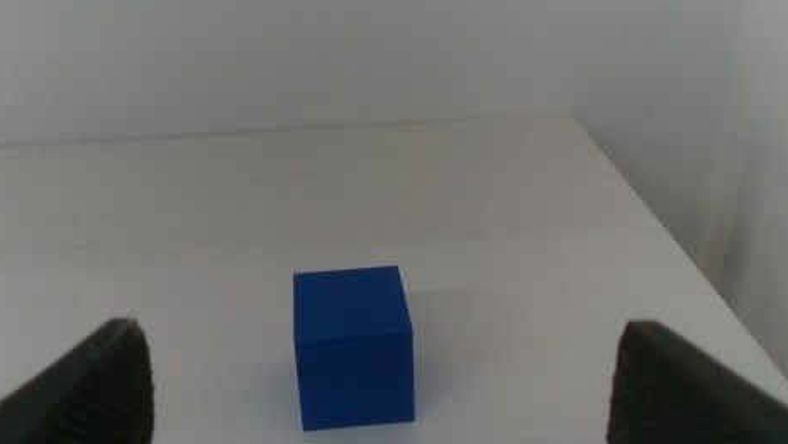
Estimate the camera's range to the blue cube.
~0.314 metres
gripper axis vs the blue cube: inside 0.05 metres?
no
